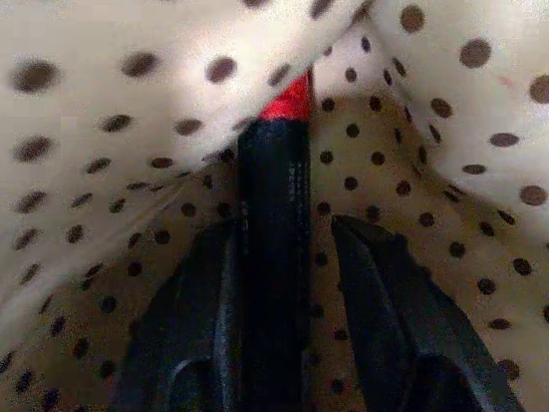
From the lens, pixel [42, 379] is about 3.5 inches away.
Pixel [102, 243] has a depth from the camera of 3.7 inches.
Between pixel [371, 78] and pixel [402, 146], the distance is 0.8 inches.
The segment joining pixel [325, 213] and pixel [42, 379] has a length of 3.1 inches.
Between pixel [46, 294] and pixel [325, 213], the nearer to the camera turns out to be pixel [46, 294].
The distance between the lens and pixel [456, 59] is 2.6 inches.
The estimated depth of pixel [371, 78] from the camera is 3.9 inches.
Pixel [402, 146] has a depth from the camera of 4.1 inches.
